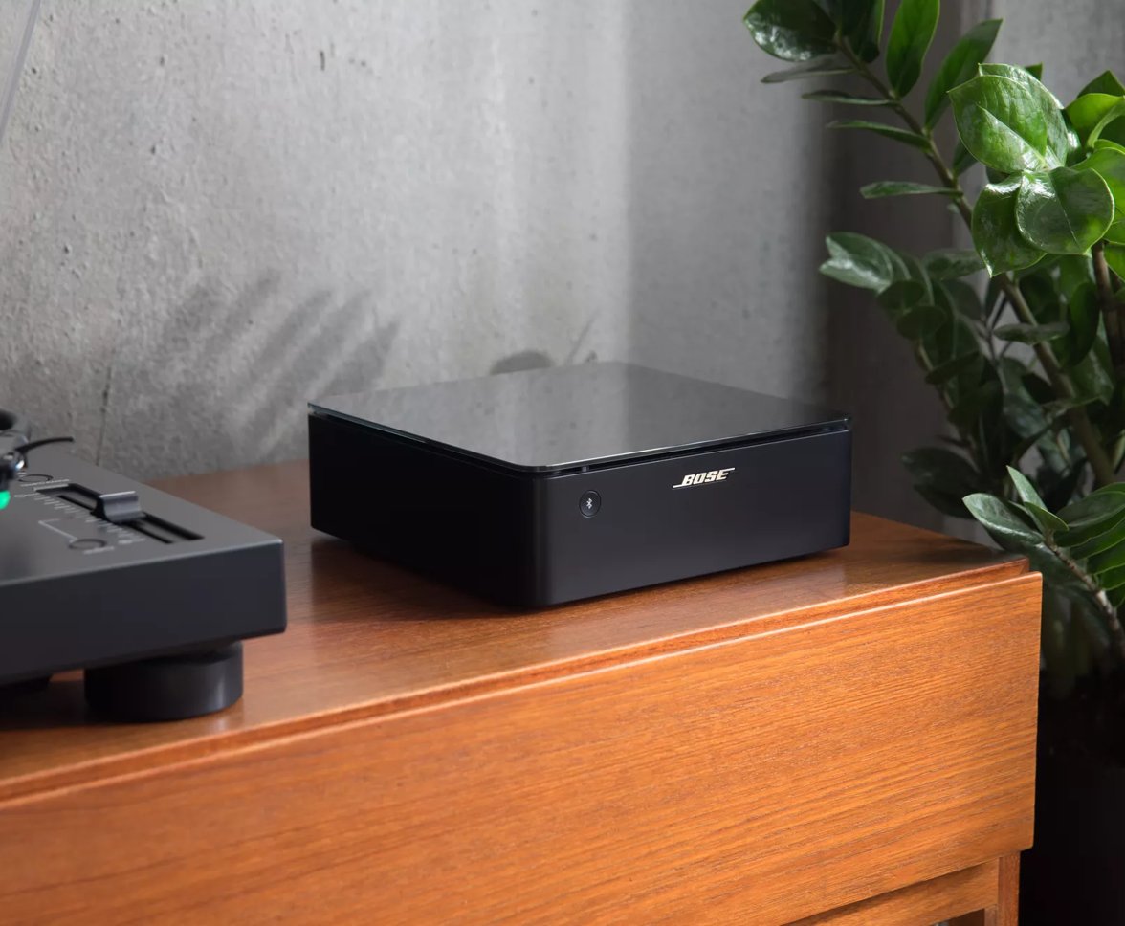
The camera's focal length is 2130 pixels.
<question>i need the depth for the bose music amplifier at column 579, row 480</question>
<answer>107.0 cm</answer>
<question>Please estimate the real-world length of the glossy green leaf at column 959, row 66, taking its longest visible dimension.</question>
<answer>7.5 cm</answer>
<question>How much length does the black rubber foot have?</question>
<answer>6.9 cm</answer>
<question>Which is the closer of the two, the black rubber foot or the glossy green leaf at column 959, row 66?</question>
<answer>the black rubber foot</answer>
